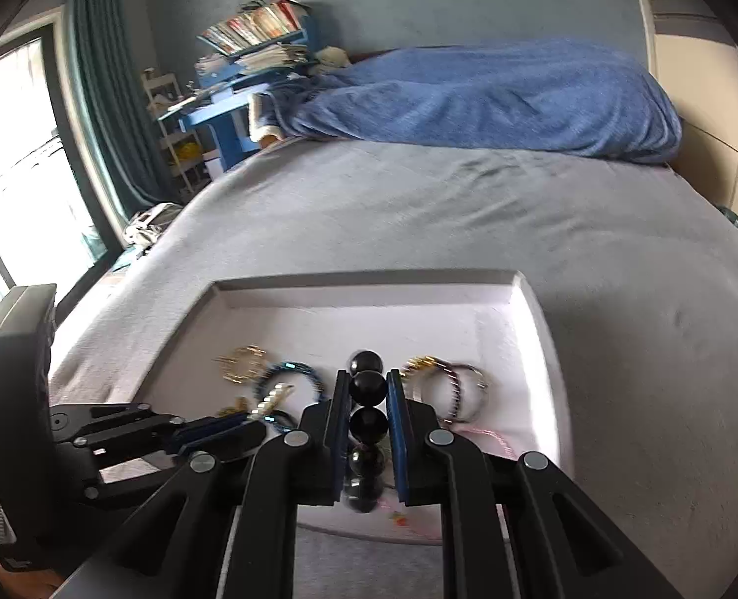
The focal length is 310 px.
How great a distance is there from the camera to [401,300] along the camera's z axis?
0.255m

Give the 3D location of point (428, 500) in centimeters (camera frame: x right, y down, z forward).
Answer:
(1.5, 5.1, 6.4)

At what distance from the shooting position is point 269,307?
28.7 cm

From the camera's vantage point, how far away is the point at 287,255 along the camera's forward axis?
0.371 m

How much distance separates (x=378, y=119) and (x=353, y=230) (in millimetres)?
598

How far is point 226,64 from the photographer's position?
118.8 cm

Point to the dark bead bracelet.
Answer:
[368, 422]

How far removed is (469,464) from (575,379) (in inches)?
6.62

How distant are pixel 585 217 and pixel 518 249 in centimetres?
16.2

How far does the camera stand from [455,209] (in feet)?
1.301

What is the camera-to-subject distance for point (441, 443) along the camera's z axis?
7.3 cm

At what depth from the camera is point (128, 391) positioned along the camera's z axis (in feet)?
0.757

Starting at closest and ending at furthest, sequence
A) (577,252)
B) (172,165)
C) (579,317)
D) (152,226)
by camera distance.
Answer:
(579,317) → (577,252) → (152,226) → (172,165)

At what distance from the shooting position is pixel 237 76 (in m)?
1.212

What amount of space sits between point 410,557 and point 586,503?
4.56 inches

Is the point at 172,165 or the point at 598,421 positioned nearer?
the point at 598,421

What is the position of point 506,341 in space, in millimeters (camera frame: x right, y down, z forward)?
(103, 31, 211)

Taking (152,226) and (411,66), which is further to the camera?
(152,226)
